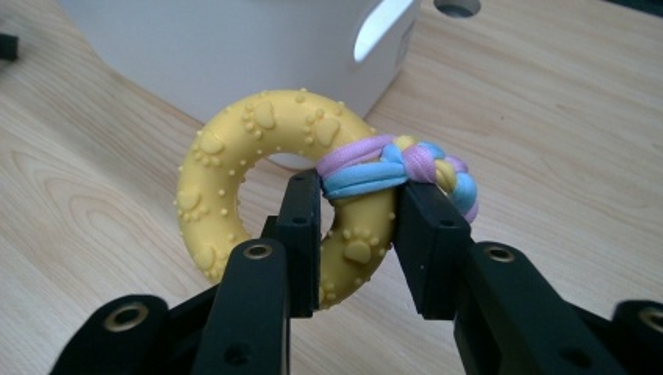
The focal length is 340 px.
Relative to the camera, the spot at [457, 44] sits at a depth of 328 mm.
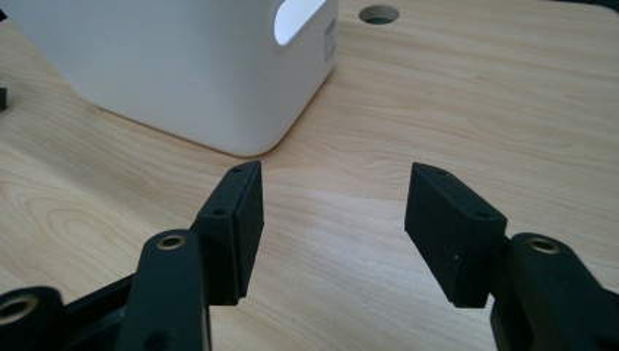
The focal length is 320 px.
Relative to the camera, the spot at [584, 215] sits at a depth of 216 mm.
